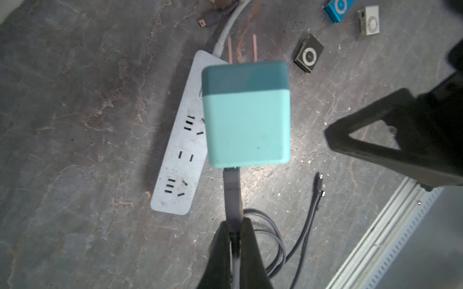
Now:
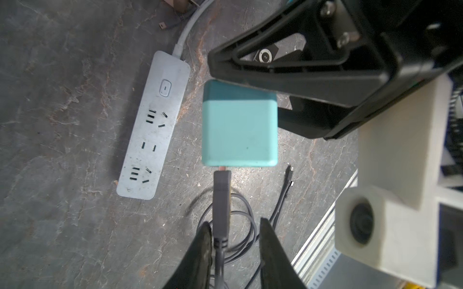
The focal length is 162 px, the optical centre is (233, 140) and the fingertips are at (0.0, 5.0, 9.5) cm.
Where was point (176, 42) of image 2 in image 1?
[216, 41]
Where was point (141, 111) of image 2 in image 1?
[179, 117]
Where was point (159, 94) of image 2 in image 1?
[198, 98]
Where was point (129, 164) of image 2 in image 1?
[164, 175]
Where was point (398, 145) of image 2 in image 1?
out of view
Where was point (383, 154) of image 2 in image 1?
out of view
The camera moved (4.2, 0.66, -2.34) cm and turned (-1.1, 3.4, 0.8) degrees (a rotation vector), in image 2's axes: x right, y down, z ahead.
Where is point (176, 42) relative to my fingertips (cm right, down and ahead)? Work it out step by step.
Match in image 1: (216, 41)
Lens distortion: small
Corrected for the turn = (216, 41) rotated by (1.1, -3.4, -0.8) degrees = (205, 36)
Disparity in x = 205 - 176 = 29 px
Pixels from centre = 205 - 233 = -28 px
Depth = (focal length * move right - pixels from centre * move ahead) / disparity = (162 * 4.2 - (-28) * (-2.34)) / 29 = (680.4 - 65.52) / 29 = 614.88 / 29 = 21.2 cm
Right of the camera ≈ -7.6 cm
Down from the camera ≈ -11.9 cm
Offset = (right, down, depth) - fingertips = (-7.6, -11.9, 21.2) - (0.0, 5.0, 9.5) = (-7.6, -16.9, 11.7) cm
Between the fingers? no
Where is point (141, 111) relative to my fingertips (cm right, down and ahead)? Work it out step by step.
Match in image 1: (179, 117)
Lens distortion: small
Corrected for the turn = (179, 117) rotated by (1.1, -3.4, -0.8) degrees = (168, 114)
Disparity in x = 168 - 141 = 27 px
Pixels from centre = 168 - 233 = -65 px
Depth = (focal length * move right - pixels from centre * move ahead) / disparity = (162 * 4.2 - (-65) * (-2.34)) / 27 = (680.4 - 152.1) / 27 = 528.3 / 27 = 19.6 cm
Right of the camera ≈ -11.2 cm
Down from the camera ≈ -3.2 cm
Offset = (right, down, depth) - fingertips = (-11.2, -3.2, 19.6) - (0.0, 5.0, 9.5) = (-11.2, -8.2, 10.1) cm
Between the fingers? no
